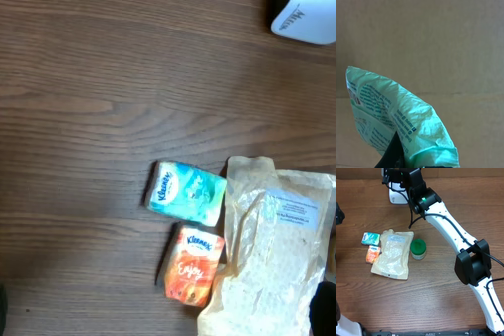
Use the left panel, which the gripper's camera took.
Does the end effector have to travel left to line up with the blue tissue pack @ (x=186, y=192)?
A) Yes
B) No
B
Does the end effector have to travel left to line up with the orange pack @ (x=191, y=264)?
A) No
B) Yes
A
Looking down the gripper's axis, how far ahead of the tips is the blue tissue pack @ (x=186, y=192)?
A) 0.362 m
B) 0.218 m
B
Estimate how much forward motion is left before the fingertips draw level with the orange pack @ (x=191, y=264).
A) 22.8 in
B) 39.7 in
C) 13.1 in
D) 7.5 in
D
